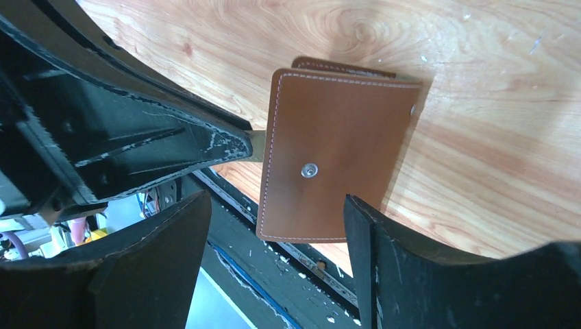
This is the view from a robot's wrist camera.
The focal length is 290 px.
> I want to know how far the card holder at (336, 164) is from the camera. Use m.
~0.163 m
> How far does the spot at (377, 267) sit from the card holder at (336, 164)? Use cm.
~7.7 cm
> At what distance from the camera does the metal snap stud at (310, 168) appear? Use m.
~0.160 m
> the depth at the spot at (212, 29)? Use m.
~0.268 m
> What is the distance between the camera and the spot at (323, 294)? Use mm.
~251 mm
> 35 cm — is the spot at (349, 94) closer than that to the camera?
yes
